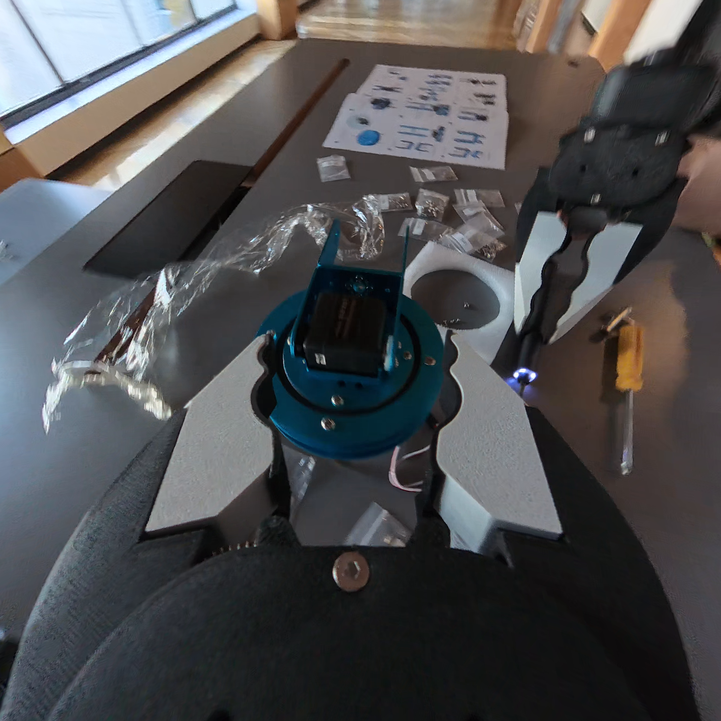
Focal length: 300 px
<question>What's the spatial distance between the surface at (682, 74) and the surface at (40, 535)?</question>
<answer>43.0 centimeters.</answer>
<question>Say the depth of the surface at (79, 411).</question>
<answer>24.5 centimeters.</answer>
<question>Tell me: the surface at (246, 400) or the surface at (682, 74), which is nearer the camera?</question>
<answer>The surface at (246, 400).</answer>
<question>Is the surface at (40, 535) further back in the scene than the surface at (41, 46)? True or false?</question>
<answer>False.</answer>
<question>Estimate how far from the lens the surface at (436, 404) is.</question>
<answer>25.0 centimeters.</answer>
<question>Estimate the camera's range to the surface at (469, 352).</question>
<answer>11.5 centimeters.</answer>
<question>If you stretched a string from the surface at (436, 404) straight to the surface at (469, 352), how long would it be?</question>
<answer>14.2 centimeters.</answer>
